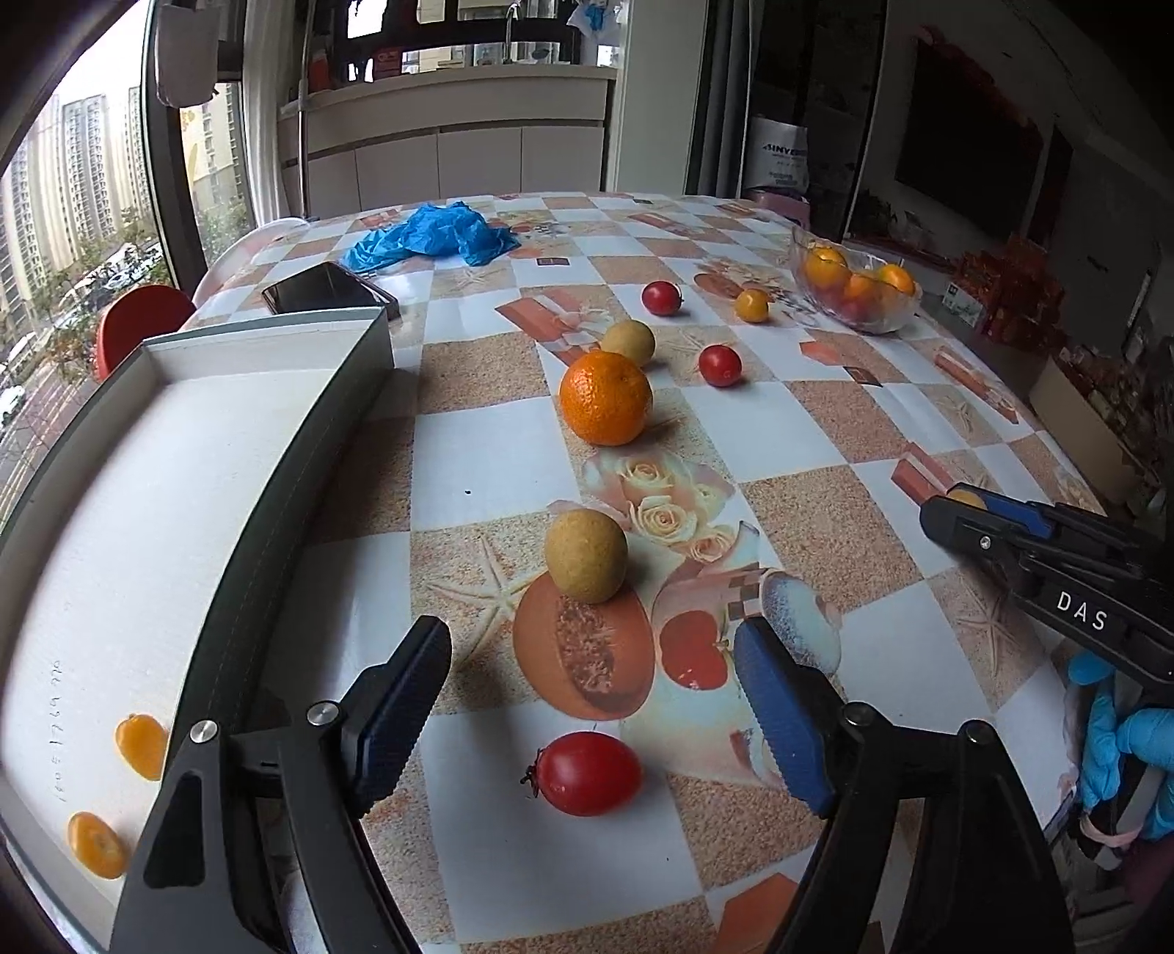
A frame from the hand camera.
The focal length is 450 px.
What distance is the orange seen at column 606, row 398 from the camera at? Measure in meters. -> Maybe 0.165 m.
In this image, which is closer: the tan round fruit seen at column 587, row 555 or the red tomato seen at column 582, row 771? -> Pretty sure it's the red tomato.
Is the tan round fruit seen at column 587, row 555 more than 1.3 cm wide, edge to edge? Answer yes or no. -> yes
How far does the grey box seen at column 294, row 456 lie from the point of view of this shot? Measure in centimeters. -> It's roughly 12.9 cm from the lens.
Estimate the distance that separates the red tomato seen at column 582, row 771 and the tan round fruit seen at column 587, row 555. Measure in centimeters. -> The distance is about 5.9 cm.
